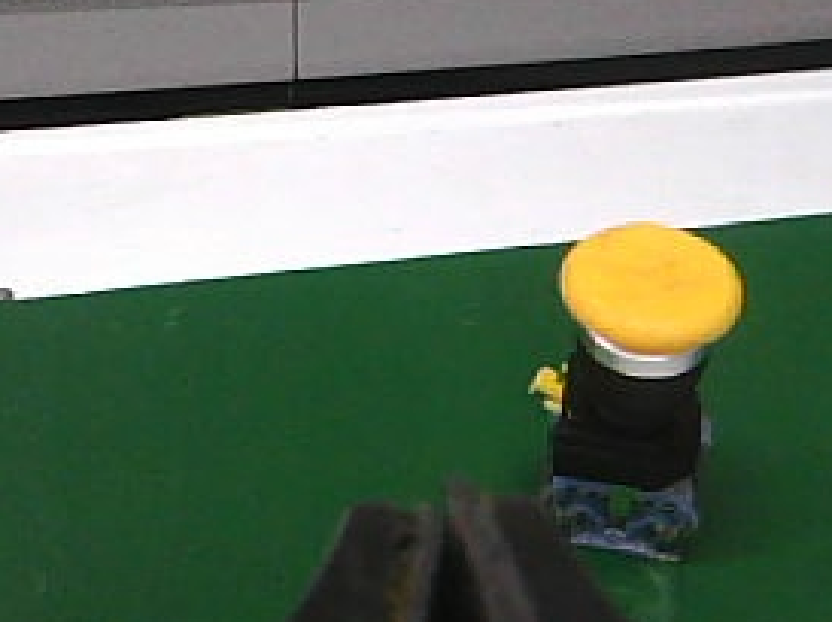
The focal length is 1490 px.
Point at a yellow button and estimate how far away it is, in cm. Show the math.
Pixel: (651, 286)
Edge pixels: (563, 288), (742, 288)
Apparent size = 742 - 563 = 179 px
Real size ≈ 3.8 cm
Distance = focal length × real size / apparent size = 1490 × 3.8 / 179 = 31.6 cm
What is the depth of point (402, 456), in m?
0.37
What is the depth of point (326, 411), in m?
0.38
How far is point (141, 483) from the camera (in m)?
0.36
